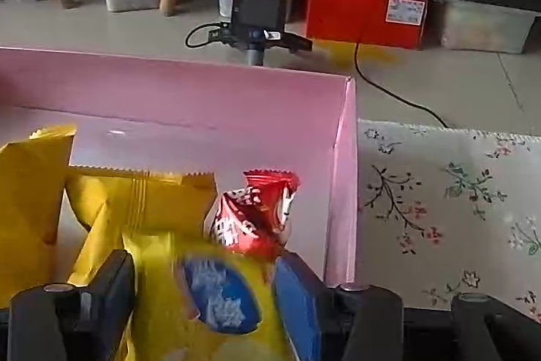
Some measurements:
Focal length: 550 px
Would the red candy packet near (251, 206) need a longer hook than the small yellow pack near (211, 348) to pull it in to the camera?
Yes

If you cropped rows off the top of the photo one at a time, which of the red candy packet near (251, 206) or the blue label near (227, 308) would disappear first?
The red candy packet

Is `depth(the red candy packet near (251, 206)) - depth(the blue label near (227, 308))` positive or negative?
Positive

